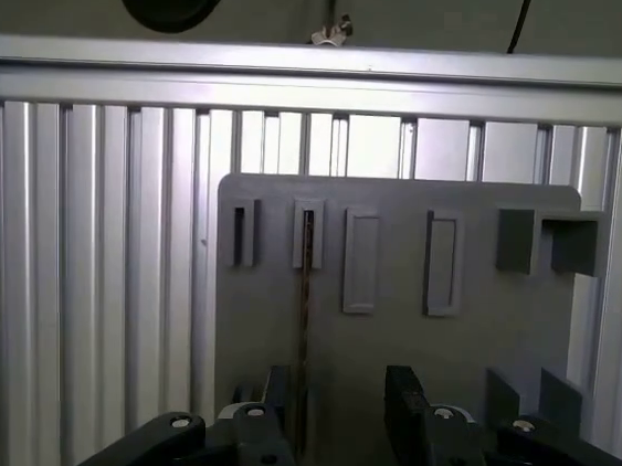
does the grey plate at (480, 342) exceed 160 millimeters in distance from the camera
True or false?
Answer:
true
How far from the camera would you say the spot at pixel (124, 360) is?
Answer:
Close to 257 millimeters.
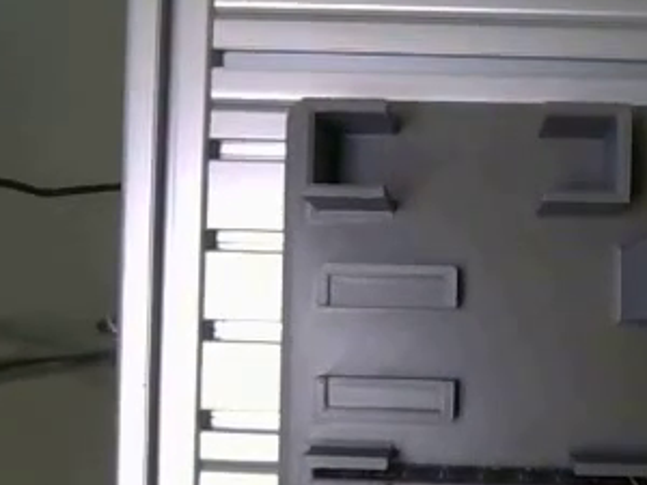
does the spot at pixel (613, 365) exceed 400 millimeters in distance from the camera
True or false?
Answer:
false
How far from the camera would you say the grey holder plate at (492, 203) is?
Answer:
Close to 357 millimeters.
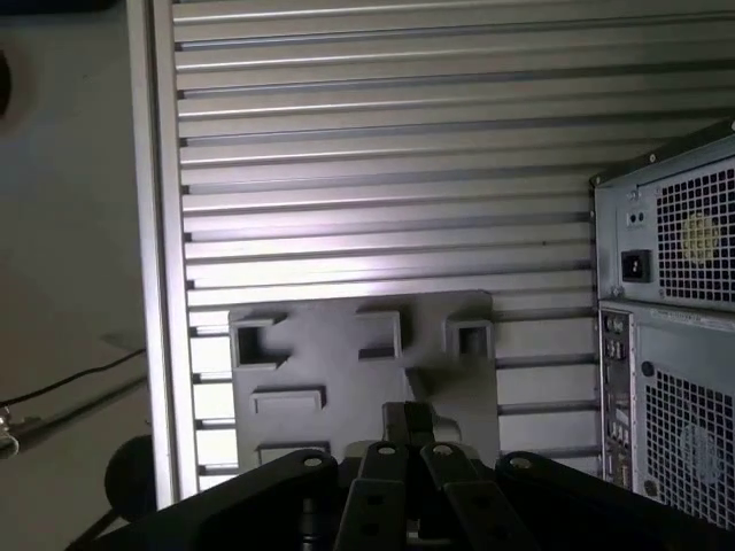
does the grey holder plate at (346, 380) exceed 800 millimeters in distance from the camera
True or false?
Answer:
false
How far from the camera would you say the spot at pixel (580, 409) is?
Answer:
Close to 379 millimeters.
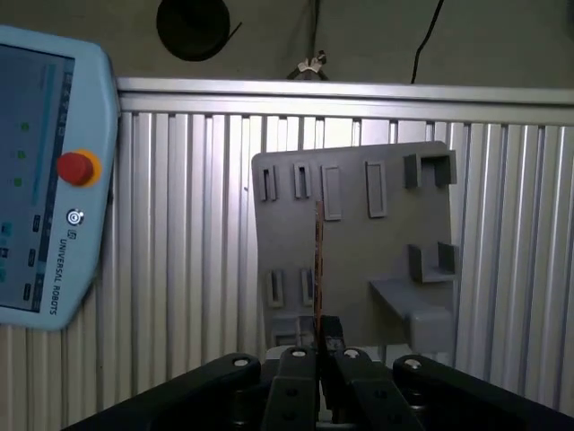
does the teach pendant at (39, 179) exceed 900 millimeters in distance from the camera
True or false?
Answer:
false
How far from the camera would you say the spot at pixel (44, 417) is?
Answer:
Close to 401 millimeters.
